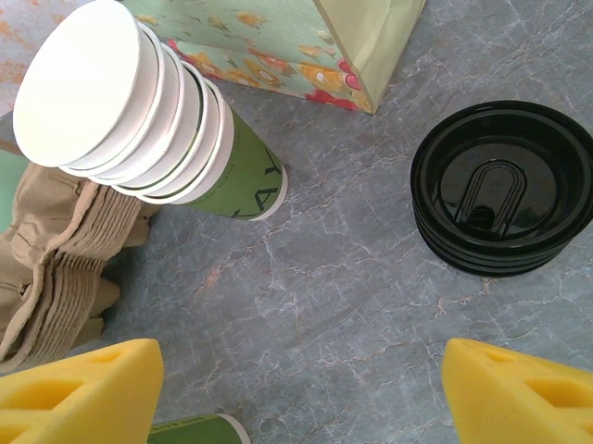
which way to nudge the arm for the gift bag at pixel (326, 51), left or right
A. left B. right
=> B.
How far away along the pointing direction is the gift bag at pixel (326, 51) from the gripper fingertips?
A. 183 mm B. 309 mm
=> A.
